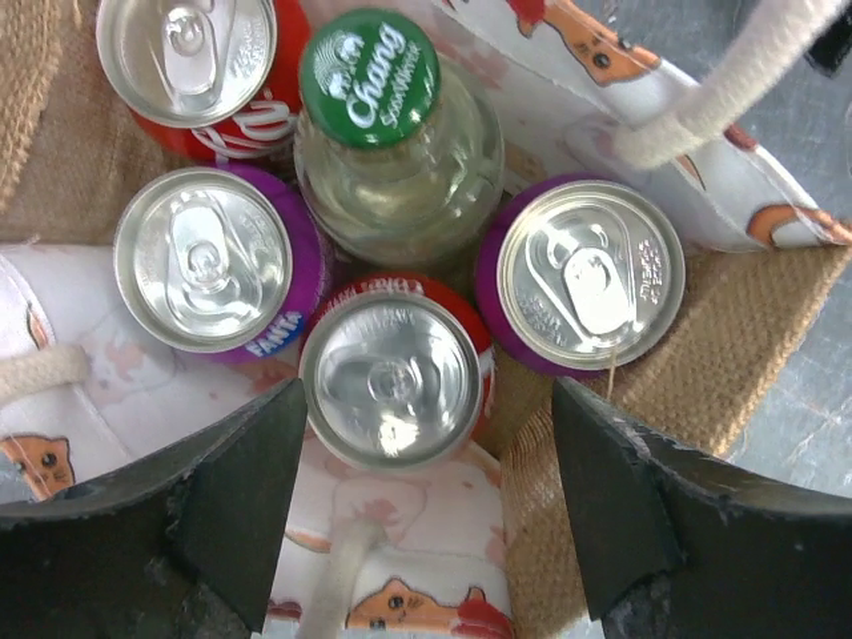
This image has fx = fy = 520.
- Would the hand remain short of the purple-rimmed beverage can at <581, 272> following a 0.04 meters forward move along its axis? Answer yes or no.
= No.
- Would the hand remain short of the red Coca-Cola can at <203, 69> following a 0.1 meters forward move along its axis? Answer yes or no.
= No.
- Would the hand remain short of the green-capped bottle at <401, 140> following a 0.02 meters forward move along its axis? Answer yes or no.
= No.
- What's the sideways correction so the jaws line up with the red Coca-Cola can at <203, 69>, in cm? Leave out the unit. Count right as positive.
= -6.3
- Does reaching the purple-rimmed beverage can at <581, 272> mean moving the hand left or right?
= right
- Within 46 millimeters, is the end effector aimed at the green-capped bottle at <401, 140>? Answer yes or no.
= No.
